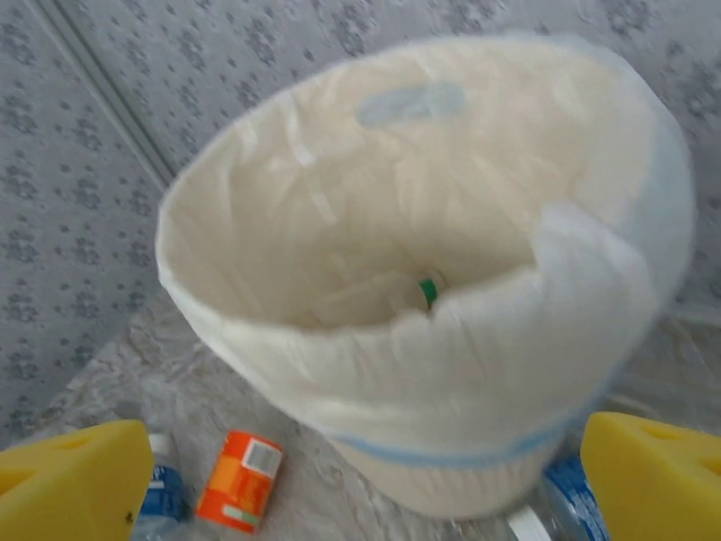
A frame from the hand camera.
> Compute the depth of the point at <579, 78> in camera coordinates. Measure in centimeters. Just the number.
24.9
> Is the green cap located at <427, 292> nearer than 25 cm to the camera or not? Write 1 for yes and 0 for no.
0
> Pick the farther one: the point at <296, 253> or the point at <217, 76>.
point at <217, 76>
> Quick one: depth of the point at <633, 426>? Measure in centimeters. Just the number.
8.1
